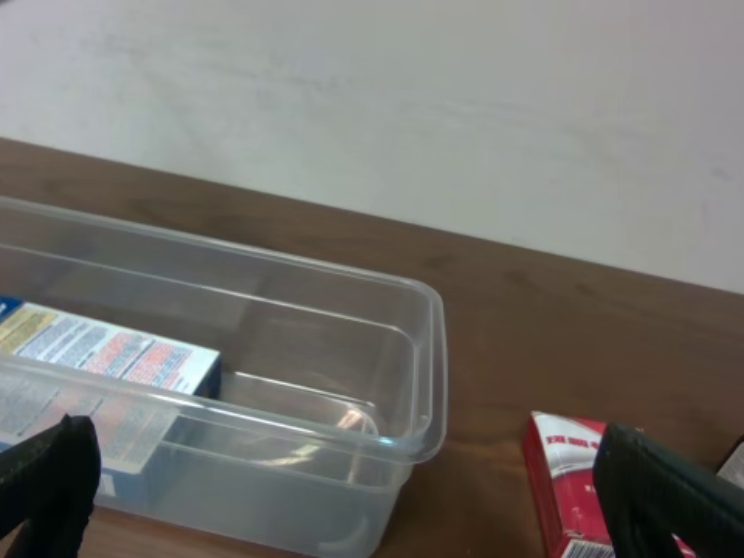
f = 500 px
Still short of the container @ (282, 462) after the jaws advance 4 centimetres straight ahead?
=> yep
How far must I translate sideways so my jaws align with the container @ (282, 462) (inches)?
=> 1.1 inches to the left
